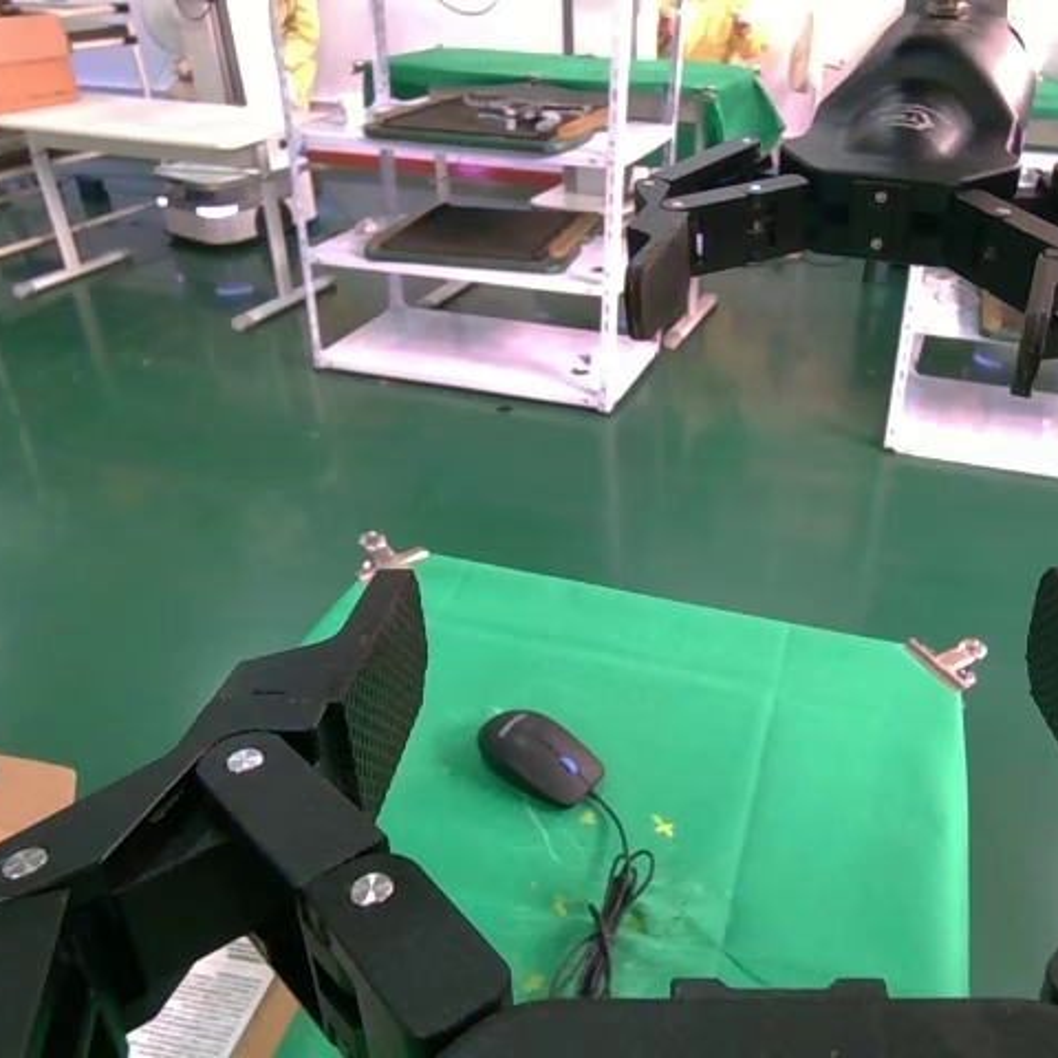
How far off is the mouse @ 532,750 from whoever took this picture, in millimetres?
732 mm
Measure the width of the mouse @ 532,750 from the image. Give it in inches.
2.2 in
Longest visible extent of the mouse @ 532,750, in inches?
3.9 in
